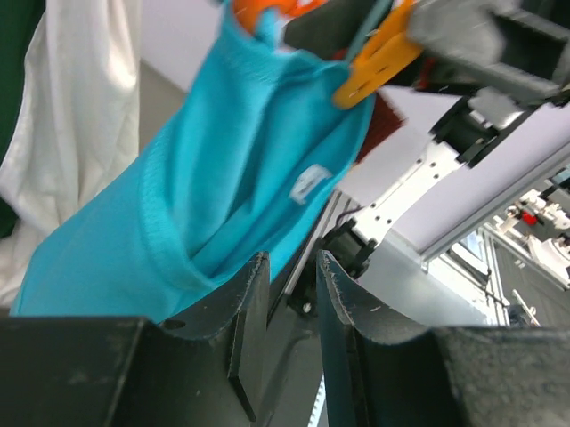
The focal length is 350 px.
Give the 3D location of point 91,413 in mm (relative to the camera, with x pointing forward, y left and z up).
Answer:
(29, 17, -17)

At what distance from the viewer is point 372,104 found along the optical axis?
196 mm

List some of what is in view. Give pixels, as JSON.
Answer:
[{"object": "white cloth", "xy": [80, 116]}]

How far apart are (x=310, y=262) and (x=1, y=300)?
1.546 ft

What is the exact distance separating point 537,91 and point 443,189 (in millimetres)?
705

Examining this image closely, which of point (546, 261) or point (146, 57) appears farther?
point (546, 261)

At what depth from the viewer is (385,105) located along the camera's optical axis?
20.3cm

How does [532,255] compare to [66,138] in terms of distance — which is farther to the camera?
[532,255]

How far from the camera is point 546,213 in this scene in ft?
3.967

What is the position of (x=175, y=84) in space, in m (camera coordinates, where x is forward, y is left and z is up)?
(0.846, 0.280, 0.316)

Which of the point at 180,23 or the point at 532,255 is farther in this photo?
the point at 532,255

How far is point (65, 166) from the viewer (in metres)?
0.327

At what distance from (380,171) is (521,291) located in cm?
69.5

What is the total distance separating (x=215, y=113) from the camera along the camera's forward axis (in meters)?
0.161

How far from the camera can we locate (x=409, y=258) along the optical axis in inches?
35.08

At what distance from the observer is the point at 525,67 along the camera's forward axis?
0.158 m

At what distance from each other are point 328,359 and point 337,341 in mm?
23

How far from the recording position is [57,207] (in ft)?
1.175
